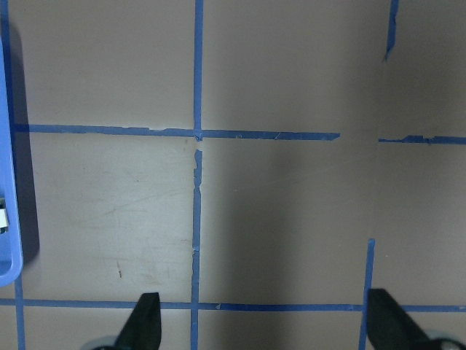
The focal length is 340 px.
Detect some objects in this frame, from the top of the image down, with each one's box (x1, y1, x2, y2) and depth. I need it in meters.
1. blue plastic tray: [0, 44, 23, 287], 0.447 m
2. small white object: [0, 209, 8, 229], 0.411 m

